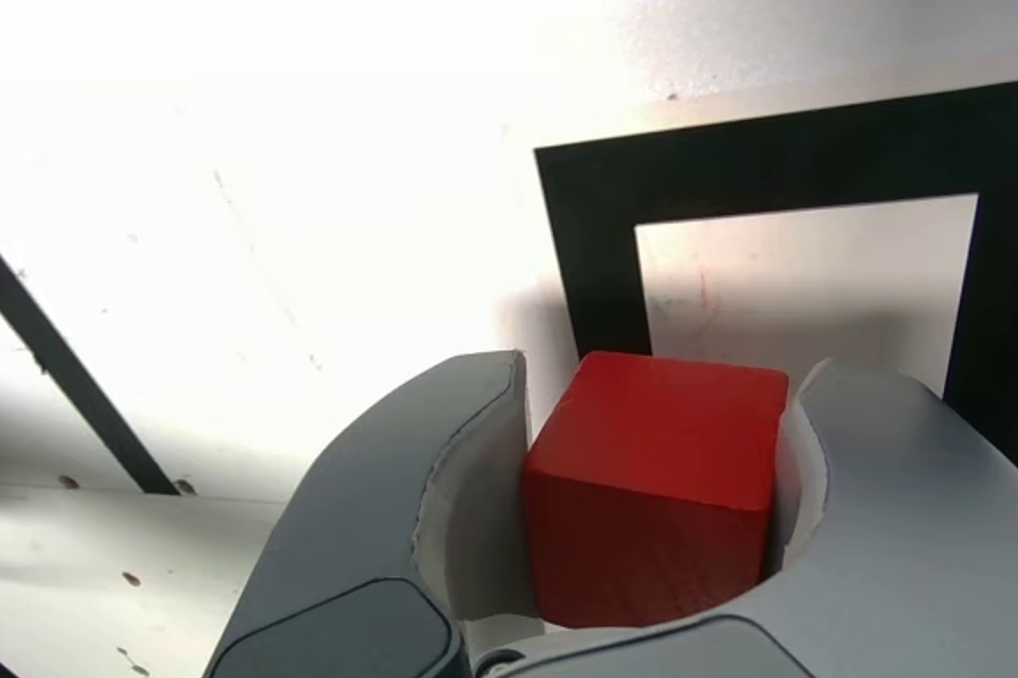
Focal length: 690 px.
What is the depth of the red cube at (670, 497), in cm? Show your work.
Real size ≈ 3.7 cm
Endpoints: (521, 481), (768, 509)
Size in pixels = sqrt((768 - 521)^2 + (509 - 481)^2) = 249 px
Depth = focal length * real size / size in pixels = 690 * 3.7 / 249 = 10.3 cm
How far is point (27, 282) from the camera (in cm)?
20.8
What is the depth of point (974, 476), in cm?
7.6
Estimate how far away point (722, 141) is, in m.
0.126
